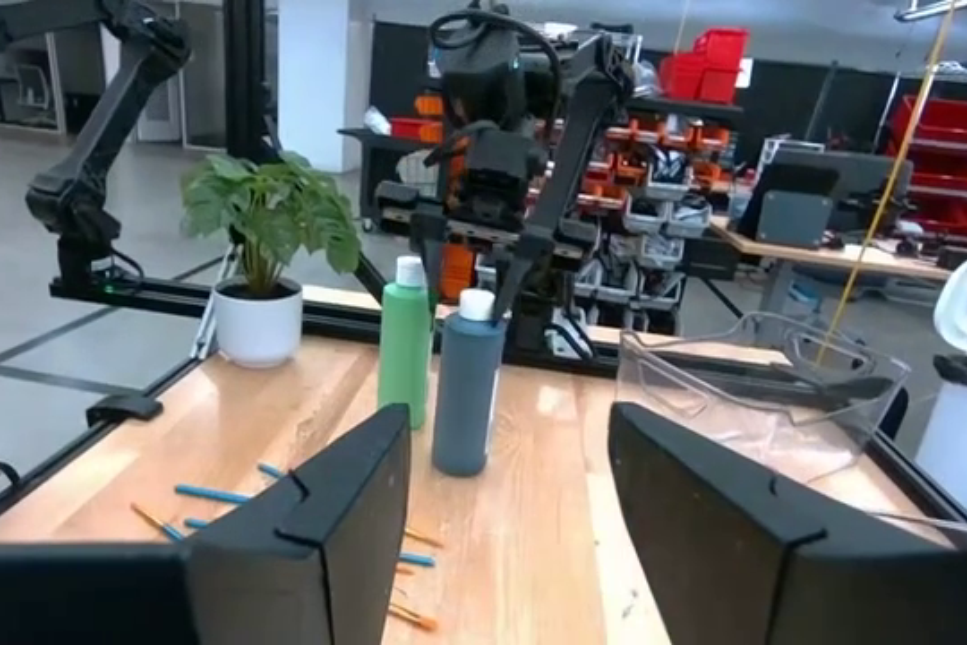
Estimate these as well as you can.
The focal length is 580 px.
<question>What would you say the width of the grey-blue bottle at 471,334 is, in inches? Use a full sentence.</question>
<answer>The grey-blue bottle at 471,334 is roughly 1.9 in across.</answer>
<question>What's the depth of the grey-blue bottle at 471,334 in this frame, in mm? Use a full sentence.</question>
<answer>The distance between the lens and the grey-blue bottle at 471,334 is 451 mm.</answer>
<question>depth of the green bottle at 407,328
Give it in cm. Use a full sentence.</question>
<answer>The green bottle at 407,328 has a depth from the camera of 52.3 cm.</answer>
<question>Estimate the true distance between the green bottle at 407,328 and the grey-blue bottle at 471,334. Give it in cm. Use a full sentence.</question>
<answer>Taking depth into account, the green bottle at 407,328 and the grey-blue bottle at 471,334 are 9.1 cm apart.</answer>
